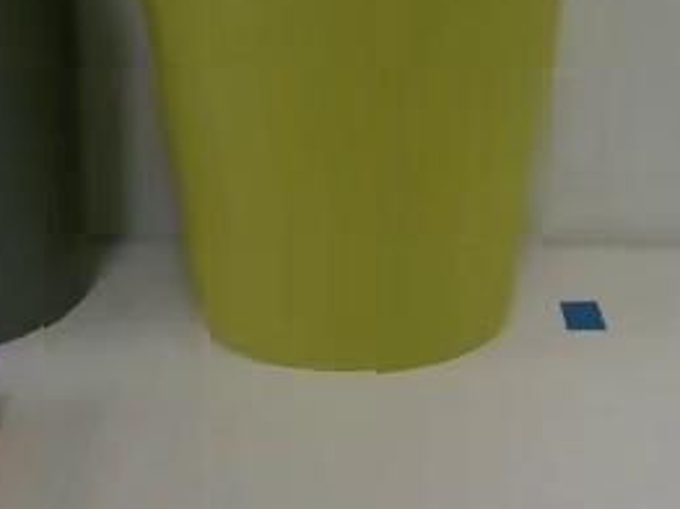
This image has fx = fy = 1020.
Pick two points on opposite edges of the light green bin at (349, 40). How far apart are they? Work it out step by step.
Physical span ≈ 16.7 cm
Edge pixels: (159, 74), (548, 74)
Span in pixels = 548 - 159 = 389 px
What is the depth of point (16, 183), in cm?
46.1
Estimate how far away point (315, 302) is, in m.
0.439
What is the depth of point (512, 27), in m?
0.401
